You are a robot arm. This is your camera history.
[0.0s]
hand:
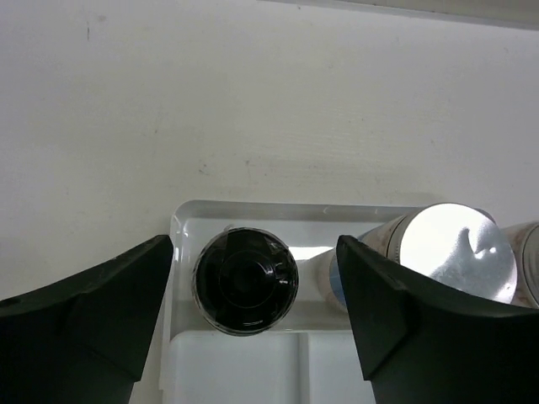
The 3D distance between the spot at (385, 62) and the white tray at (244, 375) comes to 14 in.
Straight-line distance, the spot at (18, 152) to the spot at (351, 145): 12 in.
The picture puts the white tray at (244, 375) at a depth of 10 in.
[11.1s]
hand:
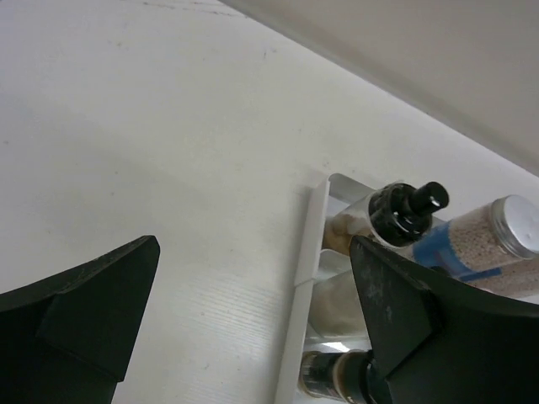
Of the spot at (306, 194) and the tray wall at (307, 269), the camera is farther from the spot at (306, 194).
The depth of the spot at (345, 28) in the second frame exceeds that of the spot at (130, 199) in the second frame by 8 in.
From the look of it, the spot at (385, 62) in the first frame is 14 in from the camera.
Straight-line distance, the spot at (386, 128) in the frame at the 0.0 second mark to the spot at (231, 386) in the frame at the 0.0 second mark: 11 in.
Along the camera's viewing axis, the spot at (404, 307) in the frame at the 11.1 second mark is 4 in out.
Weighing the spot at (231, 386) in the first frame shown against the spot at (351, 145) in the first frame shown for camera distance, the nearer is the spot at (231, 386) in the first frame shown.
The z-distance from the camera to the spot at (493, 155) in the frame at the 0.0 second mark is 13 in.
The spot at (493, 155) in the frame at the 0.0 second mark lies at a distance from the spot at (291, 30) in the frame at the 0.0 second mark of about 10 in.
